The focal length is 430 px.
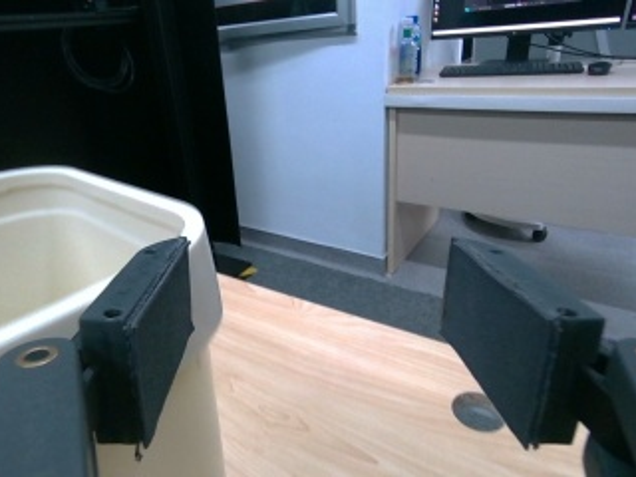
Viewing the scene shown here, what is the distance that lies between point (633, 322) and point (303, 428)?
4.709 feet

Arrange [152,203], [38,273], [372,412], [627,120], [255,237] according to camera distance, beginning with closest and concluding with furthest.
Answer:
[152,203], [38,273], [372,412], [627,120], [255,237]

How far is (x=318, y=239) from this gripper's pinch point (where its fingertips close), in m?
1.779

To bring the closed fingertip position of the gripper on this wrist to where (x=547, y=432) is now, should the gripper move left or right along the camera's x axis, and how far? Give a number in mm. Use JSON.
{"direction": "right", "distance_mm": 39}

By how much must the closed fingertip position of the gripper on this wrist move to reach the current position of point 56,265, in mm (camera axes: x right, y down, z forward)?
(-149, 9, 123)

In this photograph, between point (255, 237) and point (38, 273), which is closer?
point (38, 273)

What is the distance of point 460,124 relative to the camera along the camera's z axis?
140.5cm

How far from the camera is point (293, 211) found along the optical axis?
6.234 feet

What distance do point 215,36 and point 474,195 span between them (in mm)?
1014

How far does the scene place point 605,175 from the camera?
4.141 ft

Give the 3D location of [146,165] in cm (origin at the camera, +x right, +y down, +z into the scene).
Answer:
(-67.0, -28.3, 162.7)

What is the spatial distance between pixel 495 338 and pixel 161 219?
132 mm

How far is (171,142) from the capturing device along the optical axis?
160.4 cm

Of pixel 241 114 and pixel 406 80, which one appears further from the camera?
pixel 241 114

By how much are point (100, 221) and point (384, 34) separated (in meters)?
1.368

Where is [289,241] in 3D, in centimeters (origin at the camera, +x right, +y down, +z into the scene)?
(-13.6, 1.4, 196.7)

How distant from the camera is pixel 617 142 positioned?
3.973 ft

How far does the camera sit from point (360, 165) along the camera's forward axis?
5.340ft

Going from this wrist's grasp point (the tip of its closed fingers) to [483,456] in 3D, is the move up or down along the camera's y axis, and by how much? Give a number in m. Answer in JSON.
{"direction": "down", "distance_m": 0.187}

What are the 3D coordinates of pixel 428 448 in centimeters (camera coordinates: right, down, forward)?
(10.0, 19.2, 40.4)

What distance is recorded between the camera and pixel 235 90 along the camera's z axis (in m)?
1.772

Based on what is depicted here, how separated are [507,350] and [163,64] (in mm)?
1608

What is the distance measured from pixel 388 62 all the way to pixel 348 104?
0.639 feet

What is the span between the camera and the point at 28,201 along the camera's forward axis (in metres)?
0.224

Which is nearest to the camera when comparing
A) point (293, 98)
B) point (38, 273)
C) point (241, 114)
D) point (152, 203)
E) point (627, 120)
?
point (152, 203)

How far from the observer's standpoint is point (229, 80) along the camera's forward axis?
1764mm

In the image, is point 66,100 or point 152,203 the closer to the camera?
point 152,203
